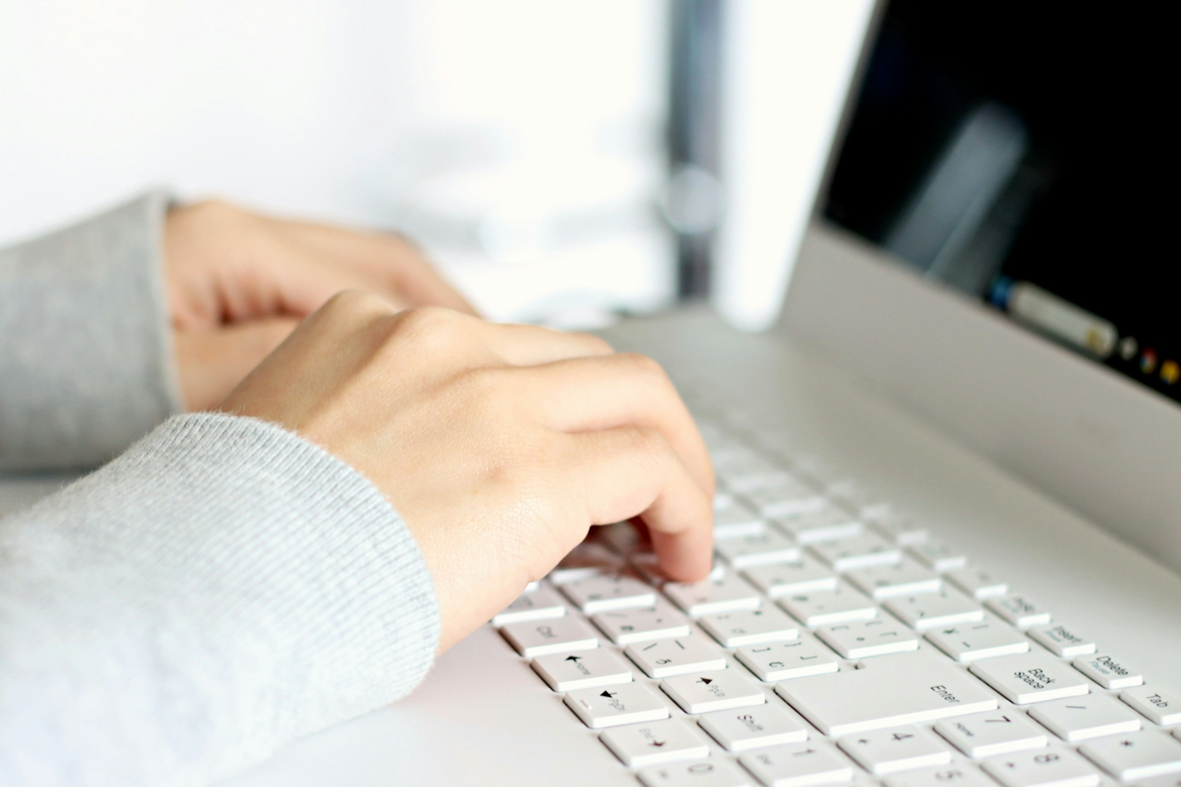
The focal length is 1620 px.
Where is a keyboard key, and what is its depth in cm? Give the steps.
Location: (886, 695)
Endpoints: (780, 695), (983, 688)
Span in pixels = √((983 - 780)² + (695 - 688)²) = 203 px
Real span ≈ 3.0 cm
Depth = focal length · real span / span in pixels = 1620 · 3.0 / 203 = 23.9 cm
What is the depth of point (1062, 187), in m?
0.301
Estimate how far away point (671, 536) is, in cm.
26.4
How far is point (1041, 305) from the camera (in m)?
0.305
